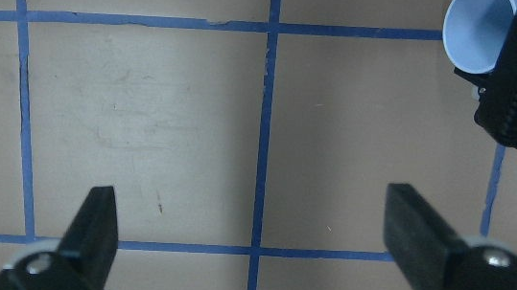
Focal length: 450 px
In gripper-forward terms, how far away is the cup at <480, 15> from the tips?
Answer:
24.1 centimetres
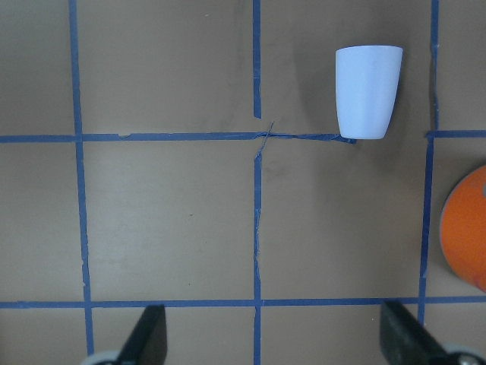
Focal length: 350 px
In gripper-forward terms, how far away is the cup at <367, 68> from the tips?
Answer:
26.6 centimetres
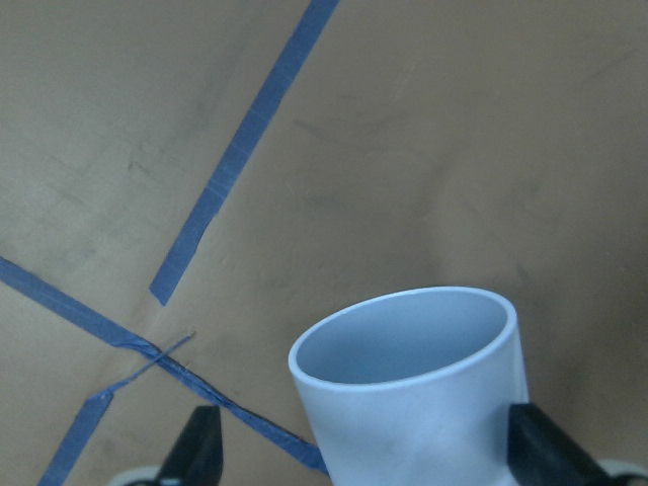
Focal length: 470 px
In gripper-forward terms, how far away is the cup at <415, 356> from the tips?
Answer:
3.8 centimetres
